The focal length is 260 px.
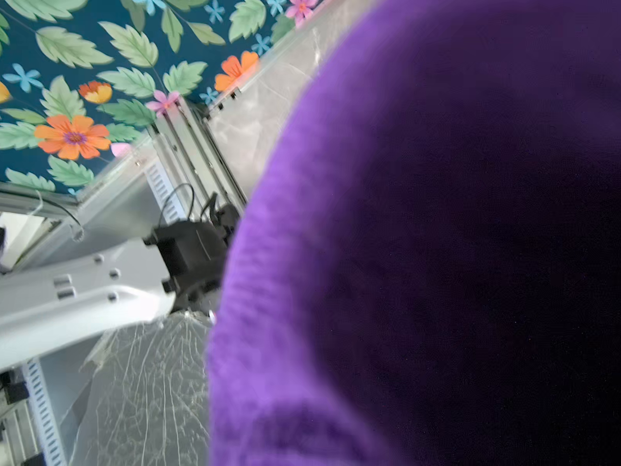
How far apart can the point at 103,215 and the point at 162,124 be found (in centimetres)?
19.2

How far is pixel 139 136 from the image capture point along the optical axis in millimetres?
516

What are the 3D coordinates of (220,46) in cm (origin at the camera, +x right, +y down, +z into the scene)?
(-15.0, -29.6, 45.4)

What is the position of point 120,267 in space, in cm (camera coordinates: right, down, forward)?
(-15.7, 2.7, 23.8)

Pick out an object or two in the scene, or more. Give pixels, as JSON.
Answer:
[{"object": "cloth", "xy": [438, 242]}]

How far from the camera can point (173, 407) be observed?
0.427 meters

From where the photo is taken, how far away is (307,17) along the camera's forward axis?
47.3cm

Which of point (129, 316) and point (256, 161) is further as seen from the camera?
point (256, 161)

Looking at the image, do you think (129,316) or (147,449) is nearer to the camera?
(129,316)

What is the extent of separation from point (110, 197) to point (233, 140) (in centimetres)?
26.6

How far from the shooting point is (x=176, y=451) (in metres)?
0.417

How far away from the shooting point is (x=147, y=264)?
9.86 inches

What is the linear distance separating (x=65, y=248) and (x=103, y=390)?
0.258m

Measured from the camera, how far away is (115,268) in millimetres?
236

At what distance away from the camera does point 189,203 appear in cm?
46.1

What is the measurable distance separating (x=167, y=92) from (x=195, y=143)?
0.098 meters

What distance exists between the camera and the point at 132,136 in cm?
51.3

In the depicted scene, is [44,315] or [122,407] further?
[122,407]
